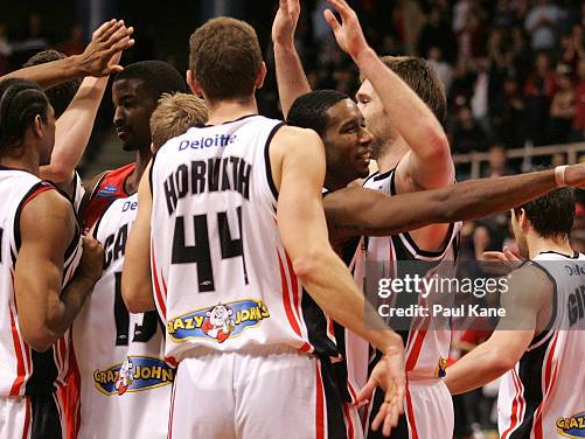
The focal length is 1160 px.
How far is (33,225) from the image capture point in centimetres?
467

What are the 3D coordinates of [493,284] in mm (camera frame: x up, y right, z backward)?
(-347, 1075, -6207)

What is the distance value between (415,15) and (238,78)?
17.0 m

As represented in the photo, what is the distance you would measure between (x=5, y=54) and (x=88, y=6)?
5.95ft

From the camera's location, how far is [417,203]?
4.22 meters

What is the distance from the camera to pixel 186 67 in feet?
75.0

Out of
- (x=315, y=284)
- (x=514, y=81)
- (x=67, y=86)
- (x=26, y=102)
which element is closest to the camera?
(x=315, y=284)

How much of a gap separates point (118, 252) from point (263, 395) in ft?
4.25

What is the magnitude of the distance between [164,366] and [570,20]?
46.2 ft

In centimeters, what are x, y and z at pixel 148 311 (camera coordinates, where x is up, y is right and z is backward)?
(-38, -59, -478)

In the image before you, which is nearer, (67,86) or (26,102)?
(26,102)

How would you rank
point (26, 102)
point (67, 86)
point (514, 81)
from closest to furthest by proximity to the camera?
1. point (26, 102)
2. point (67, 86)
3. point (514, 81)

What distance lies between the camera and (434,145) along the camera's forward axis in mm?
4405

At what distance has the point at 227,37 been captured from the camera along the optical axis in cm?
436

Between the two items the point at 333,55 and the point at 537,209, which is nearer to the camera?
the point at 537,209

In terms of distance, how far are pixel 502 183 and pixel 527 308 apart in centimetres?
124

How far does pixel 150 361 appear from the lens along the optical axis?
16.3 ft

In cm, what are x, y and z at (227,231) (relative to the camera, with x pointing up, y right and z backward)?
(-4, -24, -424)

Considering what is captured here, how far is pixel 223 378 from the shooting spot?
4.17m

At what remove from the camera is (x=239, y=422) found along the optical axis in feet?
13.5

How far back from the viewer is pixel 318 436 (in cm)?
413

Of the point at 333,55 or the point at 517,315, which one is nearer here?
the point at 517,315

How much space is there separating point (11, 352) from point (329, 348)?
1403mm
